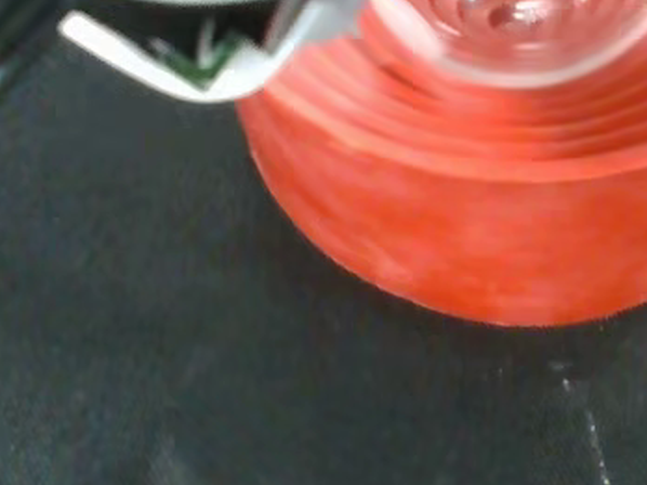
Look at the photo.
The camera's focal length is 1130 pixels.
Question: Now find how far point [116, 305] is from point [47, 448]. Report lengths in inches. Round it. Use a full sentence.
Answer: The segment joining point [47, 448] and point [116, 305] has a length of 1 inch.

Question: For this image, determine the depth of point [153, 463]. Report lengths in inches. Round it. Use a full sentence.
Answer: Seen from the camera, point [153, 463] lies at a depth of 7 inches.

Question: Could you tell me how far apart point [153, 463] and point [432, 95] really are in inches? Round it. Use a full sentence.
Answer: The Euclidean distance from point [153, 463] to point [432, 95] measures 3 inches.

